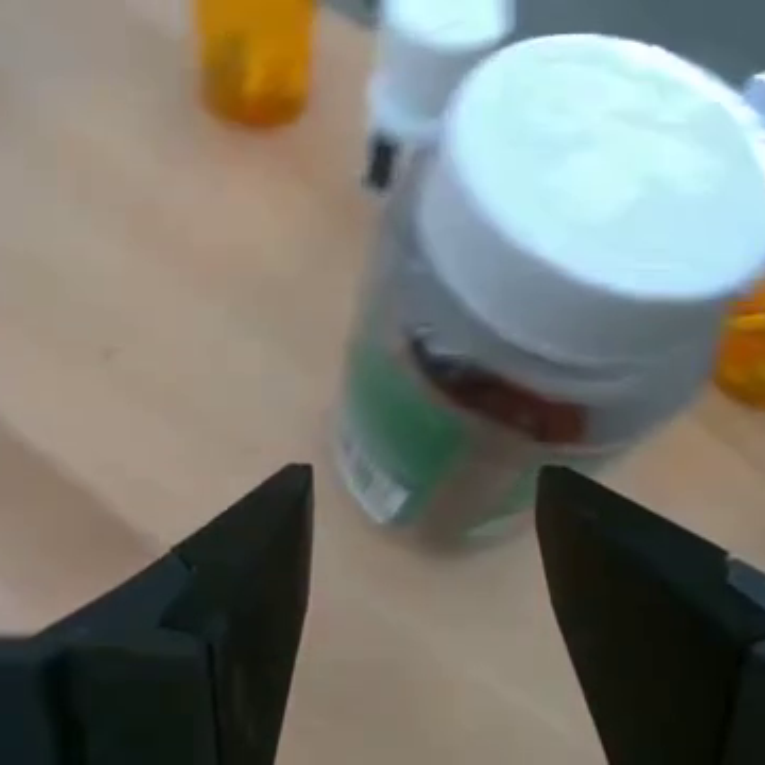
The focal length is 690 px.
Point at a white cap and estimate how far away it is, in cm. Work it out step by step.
Position in the image: (606, 219)
Opposite edges: (474, 71), (719, 316)
Size in pixels = sqrt((719 - 474)^2 + (316 - 71)^2) = 346 px
Real size: about 4.5 cm
Distance from the camera = focal length * real size / size in pixels = 690 * 4.5 / 346 = 9.0 cm
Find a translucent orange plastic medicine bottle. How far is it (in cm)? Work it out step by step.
Position in the image: (251, 30)
Opposite edges: (200, 63), (311, 63)
Size in pixels = 311 - 200 = 111 px
Real size: about 3.7 cm
Distance from the camera = focal length * real size / size in pixels = 690 * 3.7 / 111 = 23.0 cm
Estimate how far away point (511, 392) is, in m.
0.101
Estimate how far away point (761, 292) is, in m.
0.193
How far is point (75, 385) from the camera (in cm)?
19.4
